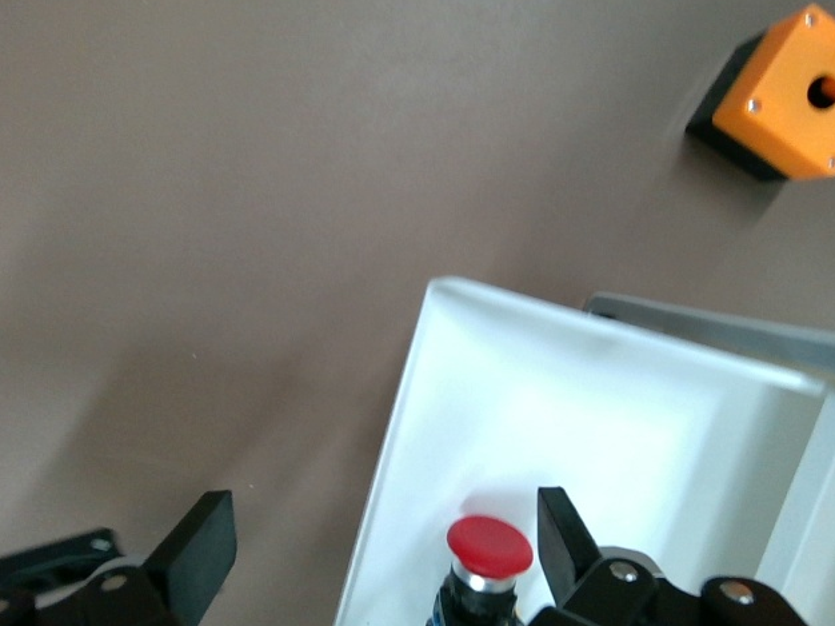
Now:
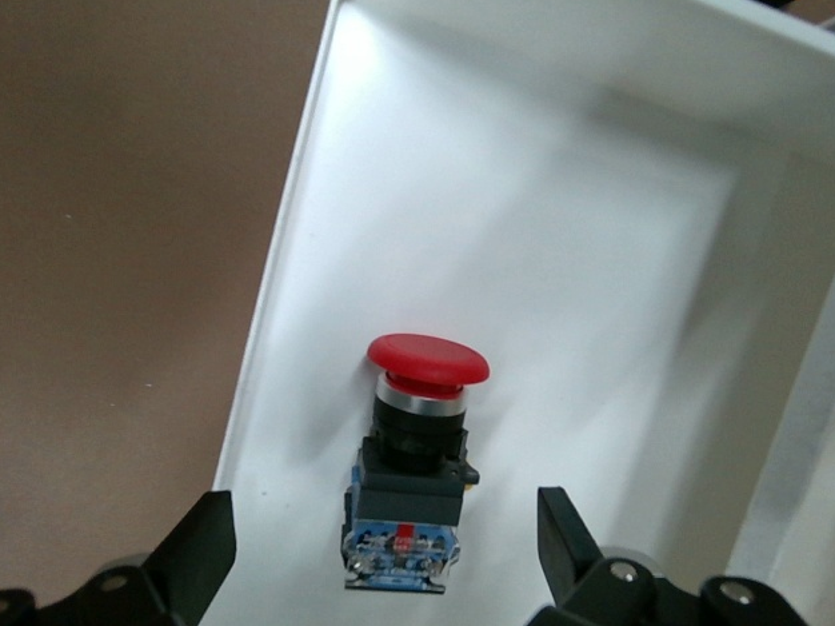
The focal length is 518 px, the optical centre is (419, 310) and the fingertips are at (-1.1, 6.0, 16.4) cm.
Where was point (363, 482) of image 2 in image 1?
out of view
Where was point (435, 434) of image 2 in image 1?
[494, 604]
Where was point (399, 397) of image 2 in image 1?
[468, 575]
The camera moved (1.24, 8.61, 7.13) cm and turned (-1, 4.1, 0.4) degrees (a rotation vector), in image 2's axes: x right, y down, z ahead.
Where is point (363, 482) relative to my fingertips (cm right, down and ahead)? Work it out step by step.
Same point in image 1: out of view, so can't triangulate
Depth by eye: about 15.4 cm
Right of the camera = (x - centre x) * depth / focal length = (363 - 419) * 15.4 / 518 = -1.7 cm
Down from the camera = (y - centre y) * depth / focal length = (482 - 310) * 15.4 / 518 = 5.1 cm
From the fingertips = (right, down, depth) - fingertips = (-1.7, 5.1, 15.4) - (-1.1, 6.0, 16.4) = (-0.6, -0.9, -1.0) cm
Between the fingers? yes
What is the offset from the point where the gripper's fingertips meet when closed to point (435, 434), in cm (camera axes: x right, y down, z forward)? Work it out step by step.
Same point in image 1: (494, 604)
Lens distortion: small
With the camera's turn undone = (494, 604) rotated by (1, -4.1, -0.4) degrees = (458, 590)
Parallax in y = 590 - 434 = 156 px
Pixels from centre = 590 - 310 = 280 px
Depth = (focal length * move down - pixels from centre * move ahead) / parallax = (518 * 8.61 - 280 * 7.13) / 156 = (4459.98 - 1996.4) / 156 = 2463.58 / 156 = 15.8 cm
Right of the camera = (x - centre x) * depth / focal length = (435 - 419) * 15.8 / 518 = 0.5 cm
Down from the camera = (y - centre y) * depth / focal length = (434 - 310) * 15.8 / 518 = 3.8 cm
From the fingertips = (right, down, depth) - fingertips = (0.5, 3.8, 15.8) - (-1.1, 6.0, 16.4) = (1.6, -2.2, -0.6) cm
Between the fingers? no
